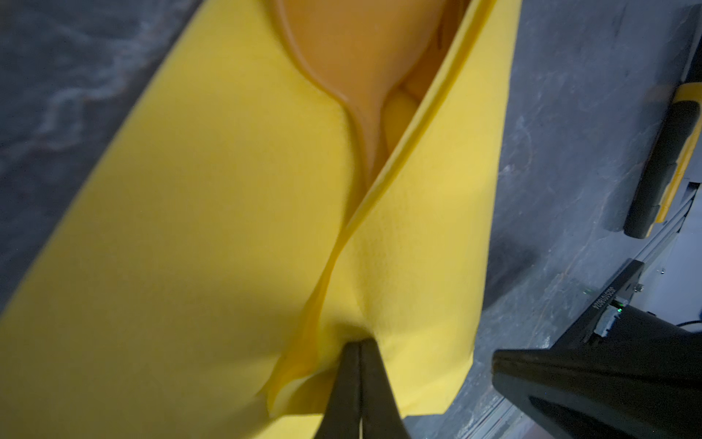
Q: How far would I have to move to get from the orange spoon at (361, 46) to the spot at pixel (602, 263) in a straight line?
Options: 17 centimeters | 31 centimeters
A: 31 centimeters
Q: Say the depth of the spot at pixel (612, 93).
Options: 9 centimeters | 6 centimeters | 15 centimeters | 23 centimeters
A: 15 centimeters
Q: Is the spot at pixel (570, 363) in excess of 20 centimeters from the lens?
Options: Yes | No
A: No
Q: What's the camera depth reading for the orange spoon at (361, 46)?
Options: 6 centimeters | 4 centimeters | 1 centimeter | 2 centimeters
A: 6 centimeters
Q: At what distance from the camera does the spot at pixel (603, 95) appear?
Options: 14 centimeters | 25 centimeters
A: 14 centimeters
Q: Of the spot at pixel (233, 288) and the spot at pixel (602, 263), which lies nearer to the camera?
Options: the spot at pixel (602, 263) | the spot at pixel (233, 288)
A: the spot at pixel (233, 288)
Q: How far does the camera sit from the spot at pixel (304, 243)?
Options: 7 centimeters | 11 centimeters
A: 7 centimeters
